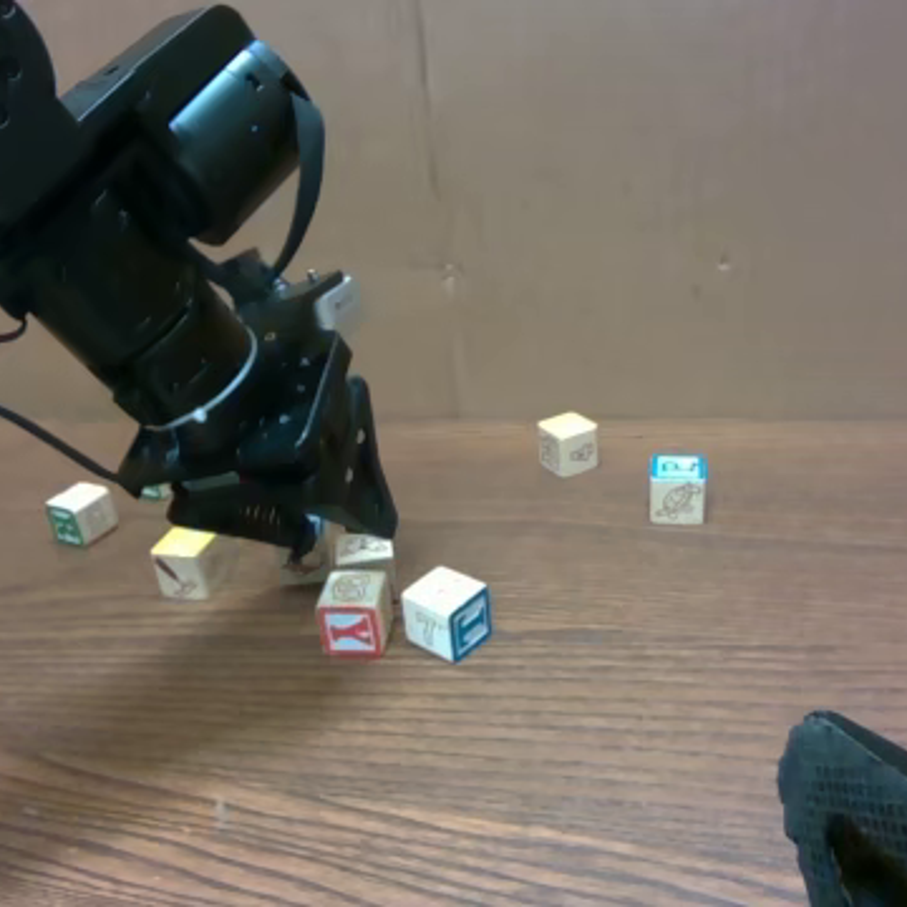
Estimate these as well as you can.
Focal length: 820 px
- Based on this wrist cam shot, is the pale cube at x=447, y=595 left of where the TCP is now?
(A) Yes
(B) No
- (B)
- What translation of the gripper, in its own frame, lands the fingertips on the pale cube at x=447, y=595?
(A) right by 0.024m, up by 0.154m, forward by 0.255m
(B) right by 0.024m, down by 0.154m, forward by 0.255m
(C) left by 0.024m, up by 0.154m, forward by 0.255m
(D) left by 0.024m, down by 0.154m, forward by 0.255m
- (B)
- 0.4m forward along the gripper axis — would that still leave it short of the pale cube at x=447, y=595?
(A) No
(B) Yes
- (A)
